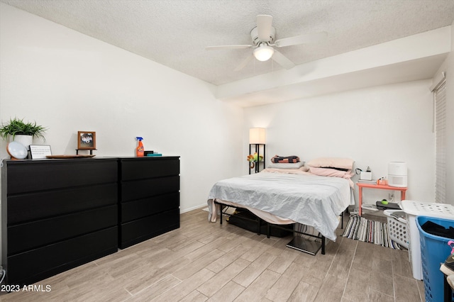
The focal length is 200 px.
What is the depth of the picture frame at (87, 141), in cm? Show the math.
Opposite edges: (86, 131), (86, 150)
True size ≈ 23.1 cm
Size in pixels = 150 - 131 = 19 px
Distance from the camera = focal length · true size / size in pixels = 200 · 23.1 / 19 = 243.2 cm
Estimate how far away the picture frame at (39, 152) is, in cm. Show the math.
Opposite edges: (29, 152), (51, 152)
True size ≈ 22.0 cm
Size in pixels = 51 - 29 = 22 px
Distance from the camera = focal length · true size / size in pixels = 200 · 22.0 / 22 = 200.0 cm
